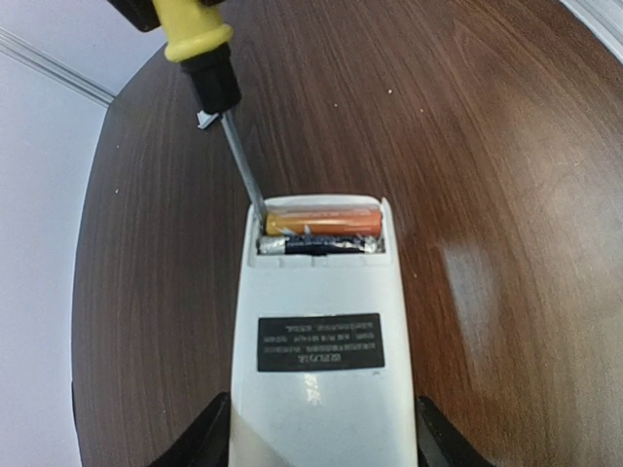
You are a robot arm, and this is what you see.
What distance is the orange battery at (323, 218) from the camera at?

0.119 m

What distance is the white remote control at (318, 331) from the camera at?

0.093 m

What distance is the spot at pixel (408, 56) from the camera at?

0.205 m

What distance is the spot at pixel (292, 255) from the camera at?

0.109 m

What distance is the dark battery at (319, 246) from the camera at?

0.113 m

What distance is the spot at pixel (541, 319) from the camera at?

0.128 m

